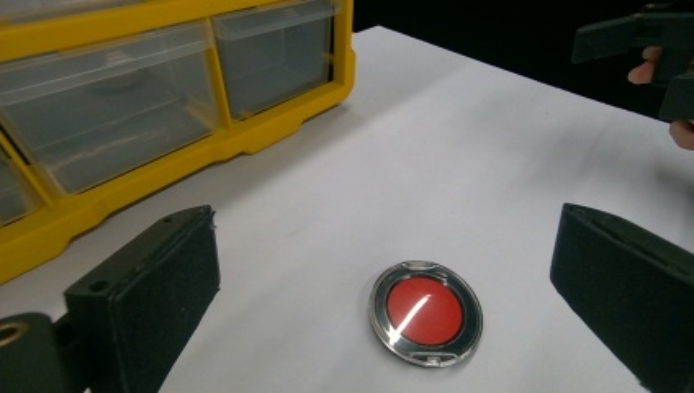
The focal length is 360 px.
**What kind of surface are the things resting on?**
A smooth white tabletop

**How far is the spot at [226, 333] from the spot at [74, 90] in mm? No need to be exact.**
153mm

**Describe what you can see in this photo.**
A round red item in a clear and black case lies on a white surface between two dark gripper jaws. At the upper left is a yellow storage unit with clear drawers. At the upper right, fingers are visible beside another dark device, against a black background.

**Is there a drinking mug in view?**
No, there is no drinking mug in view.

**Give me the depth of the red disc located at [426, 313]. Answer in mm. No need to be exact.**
192mm

